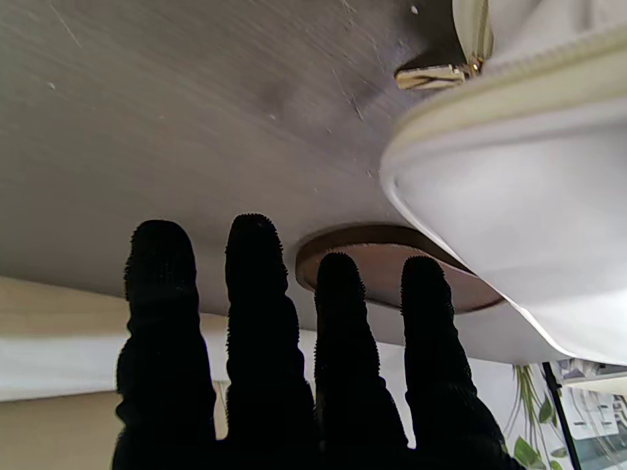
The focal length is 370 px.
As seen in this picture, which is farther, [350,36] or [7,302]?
[7,302]

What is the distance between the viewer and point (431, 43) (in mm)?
139

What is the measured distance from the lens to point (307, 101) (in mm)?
165

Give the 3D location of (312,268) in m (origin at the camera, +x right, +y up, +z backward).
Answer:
(0.000, -0.028, -0.305)

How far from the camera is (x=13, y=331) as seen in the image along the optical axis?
34.3 cm

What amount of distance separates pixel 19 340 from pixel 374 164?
356mm

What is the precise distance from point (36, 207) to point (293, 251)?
0.572 feet

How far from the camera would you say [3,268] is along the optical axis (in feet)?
1.067

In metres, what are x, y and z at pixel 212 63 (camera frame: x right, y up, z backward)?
(-0.040, 0.069, -0.149)

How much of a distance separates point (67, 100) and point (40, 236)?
15.4cm

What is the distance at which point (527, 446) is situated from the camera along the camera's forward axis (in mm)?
836

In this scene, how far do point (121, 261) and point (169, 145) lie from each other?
6.78 inches

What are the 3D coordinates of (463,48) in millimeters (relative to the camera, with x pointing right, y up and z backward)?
(58, 72, -138)

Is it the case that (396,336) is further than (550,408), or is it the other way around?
(550,408)

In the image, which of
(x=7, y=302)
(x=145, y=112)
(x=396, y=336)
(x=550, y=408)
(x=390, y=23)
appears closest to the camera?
(x=390, y=23)

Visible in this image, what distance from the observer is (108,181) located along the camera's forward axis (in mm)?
219

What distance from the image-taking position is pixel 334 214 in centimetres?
25.0

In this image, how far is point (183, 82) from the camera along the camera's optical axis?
0.514ft

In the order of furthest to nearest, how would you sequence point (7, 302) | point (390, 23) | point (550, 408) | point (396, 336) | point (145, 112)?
point (550, 408) > point (396, 336) > point (7, 302) > point (145, 112) > point (390, 23)

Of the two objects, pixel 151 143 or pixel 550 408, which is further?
pixel 550 408

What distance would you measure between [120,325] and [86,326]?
31 mm

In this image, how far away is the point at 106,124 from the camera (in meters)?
0.180

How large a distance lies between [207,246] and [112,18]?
18.8cm
